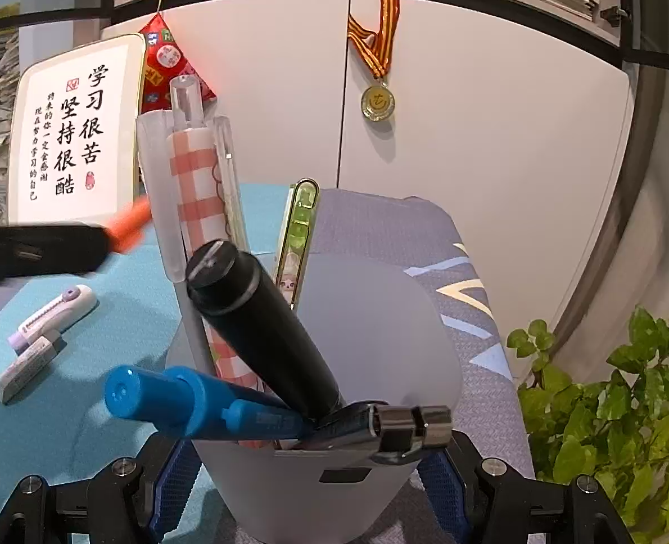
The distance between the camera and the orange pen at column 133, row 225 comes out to 13.1 cm.
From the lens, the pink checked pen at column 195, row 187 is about 6.4 cm away.
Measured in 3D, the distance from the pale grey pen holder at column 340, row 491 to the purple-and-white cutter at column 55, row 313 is 22.5 cm.
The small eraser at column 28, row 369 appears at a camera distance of 14.7 cm.
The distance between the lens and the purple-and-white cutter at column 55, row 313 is 18.3 cm.
